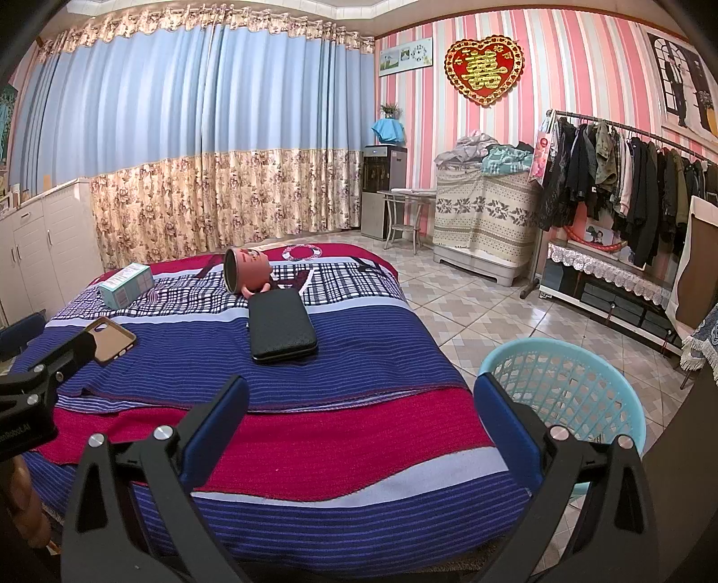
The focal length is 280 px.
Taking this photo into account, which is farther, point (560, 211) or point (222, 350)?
point (560, 211)

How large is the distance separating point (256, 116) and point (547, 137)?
94.19 inches

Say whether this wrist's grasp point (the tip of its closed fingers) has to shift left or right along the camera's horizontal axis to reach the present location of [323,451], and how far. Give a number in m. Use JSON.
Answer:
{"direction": "left", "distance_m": 0.031}

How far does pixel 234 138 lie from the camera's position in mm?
2010

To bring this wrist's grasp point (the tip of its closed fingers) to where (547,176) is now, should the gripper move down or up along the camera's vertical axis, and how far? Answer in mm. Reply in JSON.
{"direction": "up", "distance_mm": 775}

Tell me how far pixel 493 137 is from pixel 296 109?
6.171 ft

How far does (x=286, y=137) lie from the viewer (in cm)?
233.6

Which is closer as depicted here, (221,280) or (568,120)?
(221,280)

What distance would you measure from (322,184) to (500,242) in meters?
1.895

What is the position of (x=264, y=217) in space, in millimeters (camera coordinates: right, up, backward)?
(-945, 751, -2544)

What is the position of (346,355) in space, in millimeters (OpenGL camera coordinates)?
(-17, -71, -315)

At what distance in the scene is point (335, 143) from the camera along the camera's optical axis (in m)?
2.643

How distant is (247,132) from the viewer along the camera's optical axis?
6.818 ft

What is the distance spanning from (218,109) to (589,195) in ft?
9.538

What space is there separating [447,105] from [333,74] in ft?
4.144

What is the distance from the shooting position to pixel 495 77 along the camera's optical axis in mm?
1658

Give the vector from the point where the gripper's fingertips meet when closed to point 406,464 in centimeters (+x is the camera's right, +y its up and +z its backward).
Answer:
(3.5, -9.8, -5.7)

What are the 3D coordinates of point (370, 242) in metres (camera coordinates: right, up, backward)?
(0.106, 0.524, -2.784)

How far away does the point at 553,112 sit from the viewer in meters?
1.247

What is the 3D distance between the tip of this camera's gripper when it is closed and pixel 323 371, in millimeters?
170

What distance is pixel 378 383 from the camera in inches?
10.44

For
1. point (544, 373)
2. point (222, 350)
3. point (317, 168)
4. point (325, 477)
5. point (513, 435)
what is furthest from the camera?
point (317, 168)

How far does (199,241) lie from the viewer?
7.143ft

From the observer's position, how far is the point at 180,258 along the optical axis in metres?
2.103

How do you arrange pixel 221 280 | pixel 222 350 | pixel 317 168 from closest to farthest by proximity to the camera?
pixel 222 350, pixel 221 280, pixel 317 168

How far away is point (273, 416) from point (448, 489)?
0.160 metres

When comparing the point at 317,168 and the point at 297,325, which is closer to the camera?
the point at 297,325
